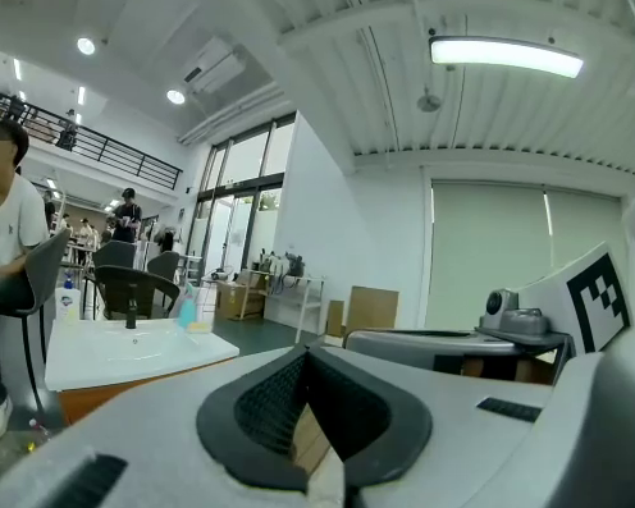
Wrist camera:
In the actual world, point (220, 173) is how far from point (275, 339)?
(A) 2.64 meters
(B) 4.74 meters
(B)
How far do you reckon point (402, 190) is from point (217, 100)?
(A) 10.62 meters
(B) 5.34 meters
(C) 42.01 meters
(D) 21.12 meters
(B)
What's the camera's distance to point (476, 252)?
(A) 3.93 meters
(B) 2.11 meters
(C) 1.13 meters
(B)
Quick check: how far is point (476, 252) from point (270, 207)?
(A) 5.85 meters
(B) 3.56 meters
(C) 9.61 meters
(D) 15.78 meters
(B)
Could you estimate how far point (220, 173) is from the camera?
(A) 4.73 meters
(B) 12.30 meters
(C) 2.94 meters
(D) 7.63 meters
(A)
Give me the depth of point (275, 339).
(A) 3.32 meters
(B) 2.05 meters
(B)
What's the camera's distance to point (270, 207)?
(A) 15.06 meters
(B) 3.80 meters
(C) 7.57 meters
(B)
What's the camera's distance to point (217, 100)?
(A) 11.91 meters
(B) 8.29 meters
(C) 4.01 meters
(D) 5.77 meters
(C)
